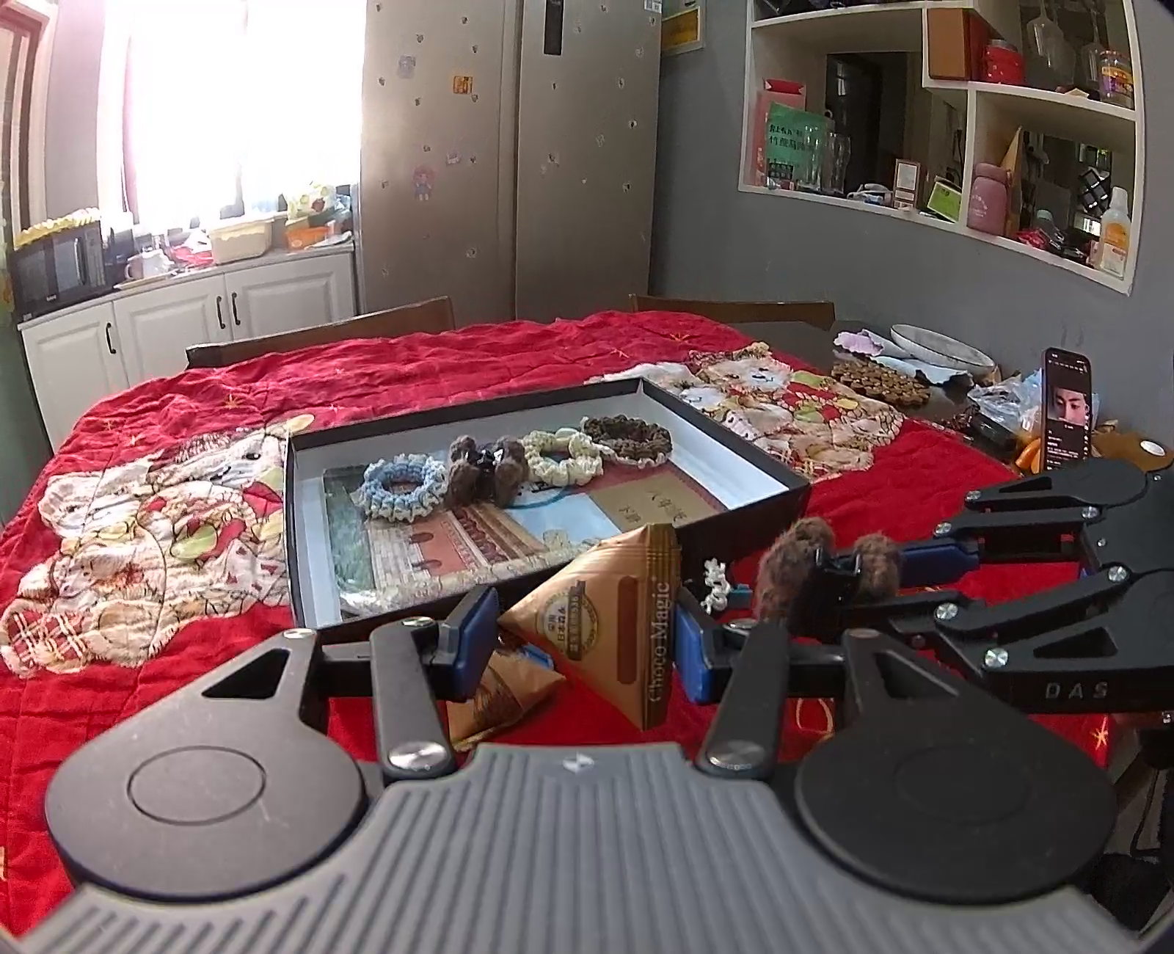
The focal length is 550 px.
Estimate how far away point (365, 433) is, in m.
0.403
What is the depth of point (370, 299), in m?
1.400
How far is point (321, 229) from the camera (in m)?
1.654
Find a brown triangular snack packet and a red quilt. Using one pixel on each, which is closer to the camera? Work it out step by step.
Brown triangular snack packet: at (605, 610), depth ≈ 14.1 cm
Red quilt: at (919, 478), depth ≈ 43.7 cm
Compare the depths: 14.1 < 43.7
Closer: brown triangular snack packet
